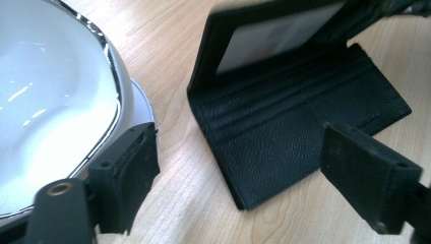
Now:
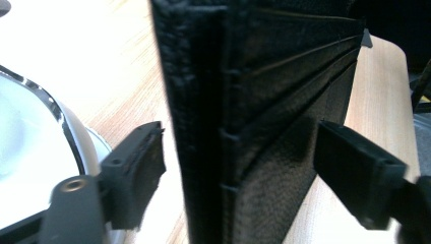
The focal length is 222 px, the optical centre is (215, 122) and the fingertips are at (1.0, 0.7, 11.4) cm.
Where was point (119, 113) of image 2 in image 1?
[155, 69]
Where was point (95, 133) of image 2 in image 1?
[135, 83]
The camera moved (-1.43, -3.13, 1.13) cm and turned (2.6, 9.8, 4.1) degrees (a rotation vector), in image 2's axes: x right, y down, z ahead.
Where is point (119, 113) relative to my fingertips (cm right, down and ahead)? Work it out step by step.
In image 1: (155, 69)
Lens distortion: small
Corrected for the turn = (155, 69) rotated by (-2.6, -9.8, -4.1) degrees = (109, 83)
Disparity in y = 83 − 113 = -30 px
Pixels from centre = 83 − 122 = -39 px
Depth = (focal length × move down − pixels from centre × move ahead) / disparity = (222 × (-3.13) − (-39) × 1.13) / (-30) = (-694.86 − (-44.07)) / (-30) = -650.79 / (-30) = 21.7 cm
Right of the camera = (x − centre x) × depth / focal length = (119 − 215) × 21.7 / 222 = -9.4 cm
Down from the camera = (y − centre y) × depth / focal length = (113 − 122) × 21.7 / 222 = -0.9 cm
From the fingertips = (right, down, depth) − fingertips = (-9.4, -0.9, 21.7) − (1.0, 0.7, 11.4) = (-10.4, -1.6, 10.3) cm
If I closed now, would that point be between the fingertips? no
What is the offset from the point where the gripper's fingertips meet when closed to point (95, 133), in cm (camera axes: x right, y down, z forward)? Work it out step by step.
In image 1: (135, 83)
Lens distortion: small
Corrected for the turn = (135, 83) rotated by (-2.6, -9.8, -4.1) degrees = (87, 98)
Disparity in y = 98 − 133 = -35 px
Pixels from centre = 98 − 122 = -24 px
Depth = (focal length × move down − pixels from centre × move ahead) / disparity = (222 × (-3.13) − (-24) × 1.13) / (-35) = (-694.86 − (-27.12)) / (-35) = -667.74 / (-35) = 19.1 cm
Right of the camera ≈ -10.5 cm
Down from the camera ≈ 1.0 cm
From the fingertips = (right, down, depth) − fingertips = (-10.5, 1.0, 19.1) − (1.0, 0.7, 11.4) = (-11.5, 0.3, 7.7) cm
If I closed now, would that point be between the fingertips? no
